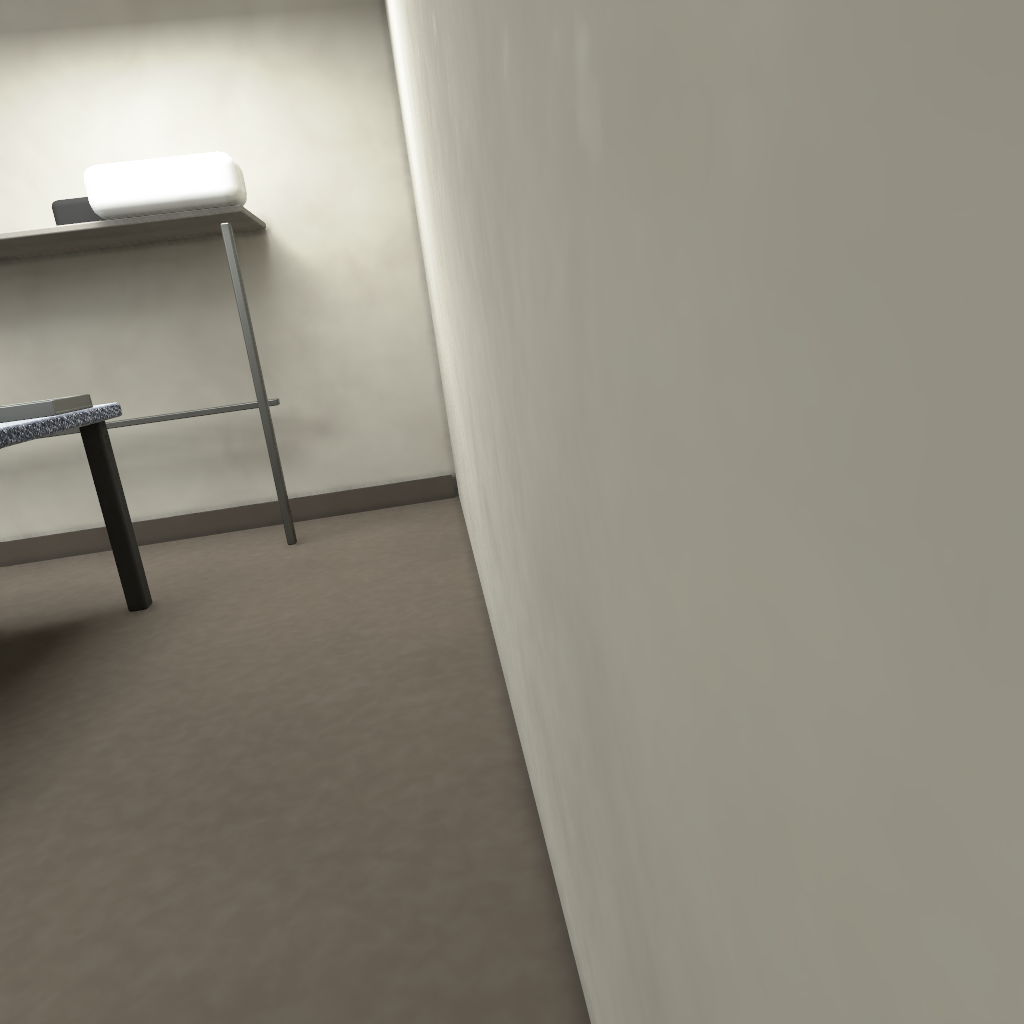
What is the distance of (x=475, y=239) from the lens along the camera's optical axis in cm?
82.4

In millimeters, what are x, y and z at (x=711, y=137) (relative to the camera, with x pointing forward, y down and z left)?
(182, -91, -49)

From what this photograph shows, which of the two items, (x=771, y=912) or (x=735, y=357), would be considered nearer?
(x=735, y=357)

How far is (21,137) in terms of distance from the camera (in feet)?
10.789

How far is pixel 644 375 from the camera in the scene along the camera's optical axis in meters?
0.269

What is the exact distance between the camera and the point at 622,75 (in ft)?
0.793

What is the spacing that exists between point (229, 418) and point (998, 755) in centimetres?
386.8

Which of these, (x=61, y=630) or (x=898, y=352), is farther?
(x=61, y=630)

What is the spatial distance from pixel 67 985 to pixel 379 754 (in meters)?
0.631

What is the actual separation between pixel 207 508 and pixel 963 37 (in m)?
3.979

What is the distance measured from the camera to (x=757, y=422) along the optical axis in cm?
18.1

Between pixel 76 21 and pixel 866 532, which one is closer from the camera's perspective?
pixel 866 532

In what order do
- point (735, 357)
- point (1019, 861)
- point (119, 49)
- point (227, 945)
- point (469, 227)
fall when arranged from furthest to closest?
point (119, 49) → point (227, 945) → point (469, 227) → point (735, 357) → point (1019, 861)

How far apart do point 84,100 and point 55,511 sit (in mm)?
1877

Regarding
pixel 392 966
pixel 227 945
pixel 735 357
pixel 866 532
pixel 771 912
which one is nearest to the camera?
pixel 866 532

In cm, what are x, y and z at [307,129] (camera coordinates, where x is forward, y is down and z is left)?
(341.7, -174.5, 93.3)

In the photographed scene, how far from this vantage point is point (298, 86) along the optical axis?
3373mm

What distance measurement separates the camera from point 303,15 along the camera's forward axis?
130.39 inches

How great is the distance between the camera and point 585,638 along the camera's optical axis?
1.620 ft

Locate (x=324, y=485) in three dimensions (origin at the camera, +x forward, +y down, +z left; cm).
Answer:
(379.3, -13.4, 95.0)

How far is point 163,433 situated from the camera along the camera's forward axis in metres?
3.642

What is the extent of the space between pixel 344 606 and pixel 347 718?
78.3cm

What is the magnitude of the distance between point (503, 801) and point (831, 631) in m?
1.293
